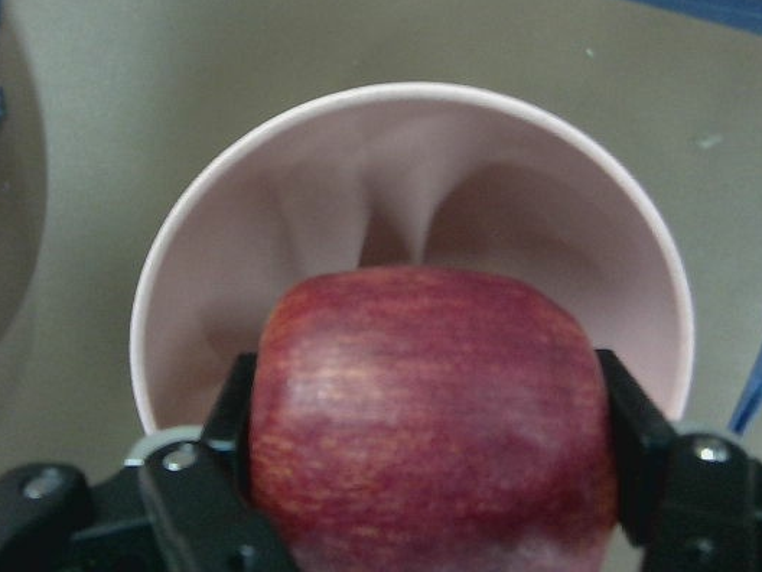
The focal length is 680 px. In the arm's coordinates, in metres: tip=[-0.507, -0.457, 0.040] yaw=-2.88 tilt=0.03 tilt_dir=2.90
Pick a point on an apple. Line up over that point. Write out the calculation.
Apple: pixel (429, 377)
Going straight down, the gripper lands at: (422, 386)
Gap right in the picture ≈ -0.001 m
Gap up in the picture ≈ 0.019 m
Picture right, in the arm's axes = (cos(yaw), sin(yaw)) = (cos(-2.88), sin(-2.88)) = (-0.966, -0.259)
Picture up, in the arm's axes = (-sin(yaw), cos(yaw)) = (0.259, -0.966)
Move = gap right * picture right + gap up * picture up = -0.001 * (-0.966, -0.259) + 0.019 * (0.259, -0.966) = (0.006, -0.018) m
Goal = tip + move = (-0.507, -0.457) + (0.006, -0.018) = (-0.501, -0.475) m
Distance to move = sqrt(0.006^2 + (-0.018)^2) = 0.019 m
Lined up before the move (within 0.02 m)? 0.019 < 0.02, so yes
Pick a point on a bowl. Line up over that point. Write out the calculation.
Bowl: pixel (334, 189)
Going straight down, the gripper lands at: (422, 386)
Gap right in the picture ≈ -0.022 m
Gap up in the picture ≈ 0.040 m
Picture right, in the arm's axes = (cos(yaw), sin(yaw)) = (cos(-2.88), sin(-2.88)) = (-0.966, -0.259)
Picture up, in the arm's axes = (-sin(yaw), cos(yaw)) = (0.259, -0.966)
Move = gap right * picture right + gap up * picture up = -0.022 * (-0.966, -0.259) + 0.040 * (0.259, -0.966) = (0.032, -0.033) m
Goal = tip + move = (-0.507, -0.457) + (0.032, -0.033) = (-0.475, -0.490) m
Distance to move = sqrt(0.032^2 + (-0.033)^2) = 0.046 m
Lined up before the move (within 0.02 m)? 0.046 >= 0.02, so no
